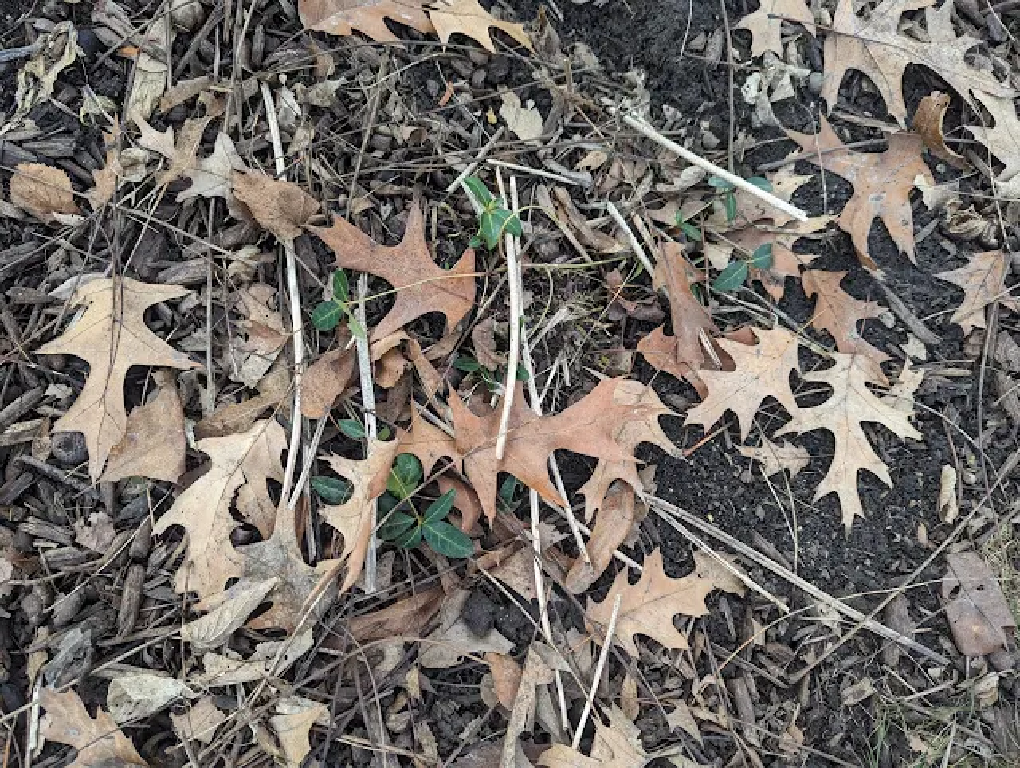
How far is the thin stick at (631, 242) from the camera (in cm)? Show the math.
Opposite edges: (607, 201), (654, 275)
Physical span ≈ 5.9 cm
Span in the image = √((654 − 607)² + (275 − 201)²) = 88 px
Focal length ≈ 880 px
Depth = focal length × physical span / span in the image = 880 × 5.9 / 88 = 59.0 cm
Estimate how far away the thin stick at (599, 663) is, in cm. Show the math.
Opposite edges: (620, 597), (574, 749)
Physical span ≈ 9.8 cm
Span in the image = √((620 − 574)² + (749 − 597)²) = 159 px
Depth = focal length × physical span / span in the image = 880 × 9.8 / 159 = 54.2 cm
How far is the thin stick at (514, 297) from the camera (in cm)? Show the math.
Opposite edges: (499, 170), (499, 461)
Physical span ≈ 18.4 cm
Span in the image = 461 − 170 = 291 px
Depth = focal length × physical span / span in the image = 880 × 18.4 / 291 = 55.6 cm
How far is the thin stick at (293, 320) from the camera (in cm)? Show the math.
Opposite edges: (267, 83), (291, 507)
Physical span ≈ 26.4 cm
Span in the image = √((291 − 267)² + (507 − 83)²) = 425 px
Depth = focal length × physical span / span in the image = 880 × 26.4 / 425 = 54.7 cm
